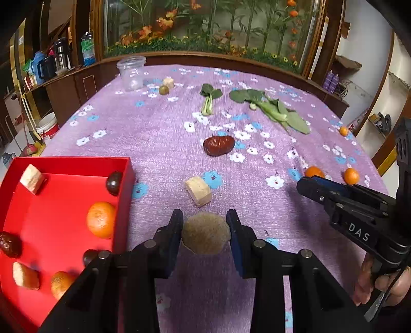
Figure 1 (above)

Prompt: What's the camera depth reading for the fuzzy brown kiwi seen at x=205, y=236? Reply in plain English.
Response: Estimated at 9.9 cm.

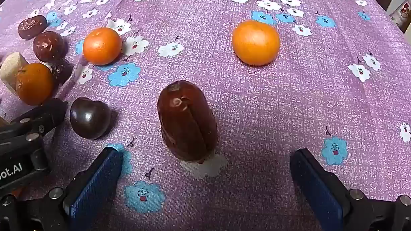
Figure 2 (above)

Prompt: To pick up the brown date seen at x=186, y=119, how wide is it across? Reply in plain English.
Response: 2.4 cm or so.

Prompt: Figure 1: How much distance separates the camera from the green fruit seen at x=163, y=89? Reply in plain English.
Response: 31.5 cm from the camera.

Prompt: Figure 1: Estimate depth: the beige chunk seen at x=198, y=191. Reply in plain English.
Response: Close to 14.6 cm.

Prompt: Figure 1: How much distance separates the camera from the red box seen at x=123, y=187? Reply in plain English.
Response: Approximately 13.2 cm.

